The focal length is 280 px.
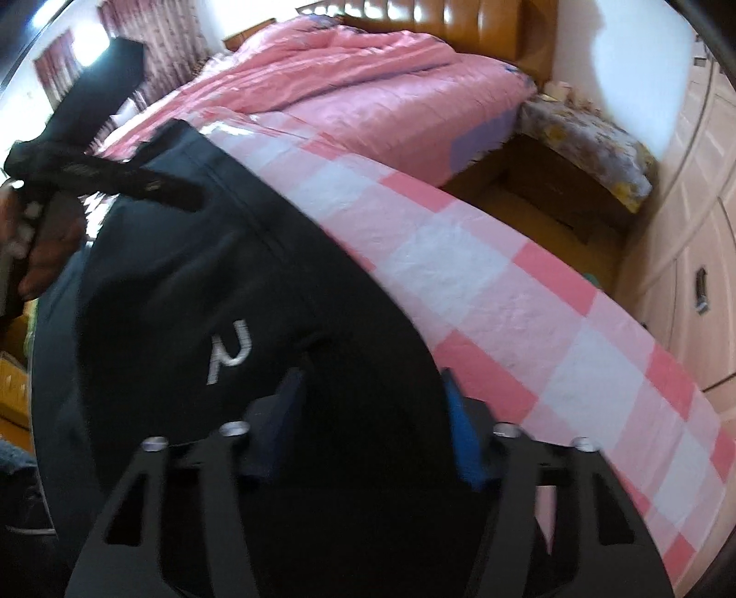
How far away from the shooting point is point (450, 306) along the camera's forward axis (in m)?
0.147

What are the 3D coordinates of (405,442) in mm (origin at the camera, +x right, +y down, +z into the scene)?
(15, 59, 112)

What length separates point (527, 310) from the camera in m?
0.139

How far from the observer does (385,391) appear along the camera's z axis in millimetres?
126

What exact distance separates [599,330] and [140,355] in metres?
0.293

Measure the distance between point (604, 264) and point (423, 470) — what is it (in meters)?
1.167

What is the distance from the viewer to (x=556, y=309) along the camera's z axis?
136 mm

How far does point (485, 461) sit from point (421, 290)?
0.102 m

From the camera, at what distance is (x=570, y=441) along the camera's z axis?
10.2cm

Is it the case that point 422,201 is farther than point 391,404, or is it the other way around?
point 422,201

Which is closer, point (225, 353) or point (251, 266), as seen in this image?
point (225, 353)

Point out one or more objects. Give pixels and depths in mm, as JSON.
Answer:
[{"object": "small white logo", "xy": [230, 352], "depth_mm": 144}, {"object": "pants", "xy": [258, 285], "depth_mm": 162}]

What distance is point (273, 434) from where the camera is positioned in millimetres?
73

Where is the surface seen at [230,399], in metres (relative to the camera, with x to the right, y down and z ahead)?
(-0.071, 0.048, 0.127)

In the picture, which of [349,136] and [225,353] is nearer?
[225,353]

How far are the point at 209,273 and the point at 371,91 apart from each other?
2.143 feet

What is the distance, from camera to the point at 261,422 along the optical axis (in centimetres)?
7.7

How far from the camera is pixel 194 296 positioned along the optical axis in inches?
6.37
